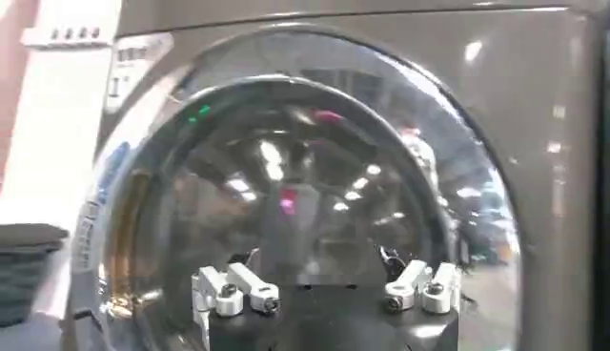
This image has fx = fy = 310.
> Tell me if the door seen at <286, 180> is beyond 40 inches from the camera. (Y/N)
N
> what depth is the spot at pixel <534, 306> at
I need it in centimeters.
The camera is 29.3 centimeters from the spot at pixel <534, 306>.
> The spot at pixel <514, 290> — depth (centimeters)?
Estimated at 27.8 centimeters.
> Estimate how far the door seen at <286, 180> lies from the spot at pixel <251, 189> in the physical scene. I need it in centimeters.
Just about 5.0 centimeters.
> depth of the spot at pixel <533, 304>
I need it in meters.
I'd estimate 0.294 meters.
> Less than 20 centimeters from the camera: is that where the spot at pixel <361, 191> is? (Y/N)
N
